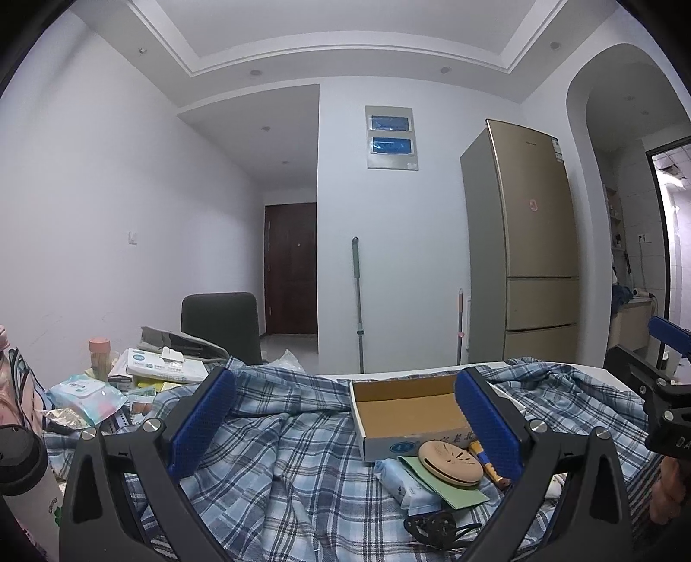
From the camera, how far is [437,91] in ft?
4.826

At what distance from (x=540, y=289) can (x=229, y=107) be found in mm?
2520

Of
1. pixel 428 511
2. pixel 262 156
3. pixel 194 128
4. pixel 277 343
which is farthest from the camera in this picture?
pixel 277 343

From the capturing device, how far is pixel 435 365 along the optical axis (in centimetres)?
154.5

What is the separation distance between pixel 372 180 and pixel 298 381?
4.578 ft

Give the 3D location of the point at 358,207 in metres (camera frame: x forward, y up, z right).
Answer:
(1.538, 0.506, 0.081)

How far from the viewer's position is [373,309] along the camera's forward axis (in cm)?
154.9

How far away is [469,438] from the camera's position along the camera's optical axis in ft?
0.905

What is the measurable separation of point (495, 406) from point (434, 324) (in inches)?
60.98

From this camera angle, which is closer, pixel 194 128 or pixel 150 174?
pixel 150 174

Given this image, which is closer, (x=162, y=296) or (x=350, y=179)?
(x=350, y=179)

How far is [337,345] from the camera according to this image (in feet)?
5.117

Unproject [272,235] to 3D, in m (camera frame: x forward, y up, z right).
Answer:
(4.189, 0.917, -1.196)

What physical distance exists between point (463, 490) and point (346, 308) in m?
1.372

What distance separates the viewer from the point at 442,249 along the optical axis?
59.97 inches

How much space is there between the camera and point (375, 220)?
1537mm

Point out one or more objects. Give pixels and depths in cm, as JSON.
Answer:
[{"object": "wipes packet", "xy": [404, 481], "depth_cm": 19.9}, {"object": "rumpled blue plaid cloth", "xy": [293, 466], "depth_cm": 26.5}]

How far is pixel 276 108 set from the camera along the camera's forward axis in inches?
71.37
